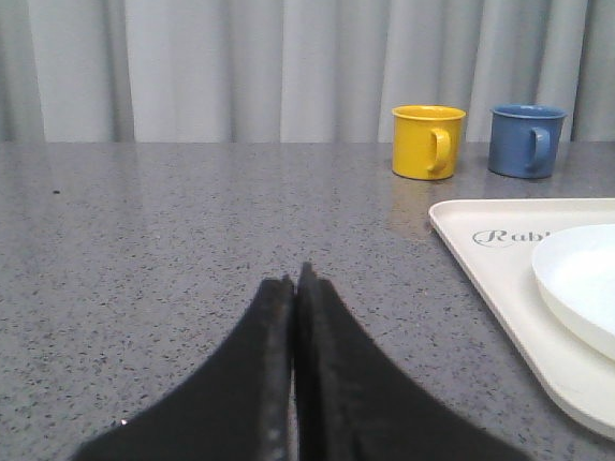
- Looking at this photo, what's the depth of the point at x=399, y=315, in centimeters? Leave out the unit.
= 31.2
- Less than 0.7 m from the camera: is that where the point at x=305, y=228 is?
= yes
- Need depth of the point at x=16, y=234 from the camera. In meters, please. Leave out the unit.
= 0.418
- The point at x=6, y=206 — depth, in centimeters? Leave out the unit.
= 47.8
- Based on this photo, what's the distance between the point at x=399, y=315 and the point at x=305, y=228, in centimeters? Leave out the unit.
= 14.2
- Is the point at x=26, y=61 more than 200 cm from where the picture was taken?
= no
